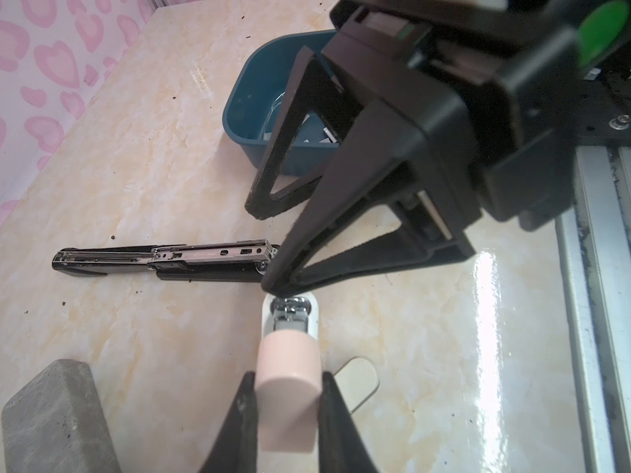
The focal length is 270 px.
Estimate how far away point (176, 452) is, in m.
0.23
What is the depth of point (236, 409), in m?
0.07
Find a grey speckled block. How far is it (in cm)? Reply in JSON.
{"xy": [56, 436], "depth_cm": 22.1}
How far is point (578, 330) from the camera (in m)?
0.20
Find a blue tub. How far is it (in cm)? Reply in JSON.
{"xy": [250, 112], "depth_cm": 33.4}
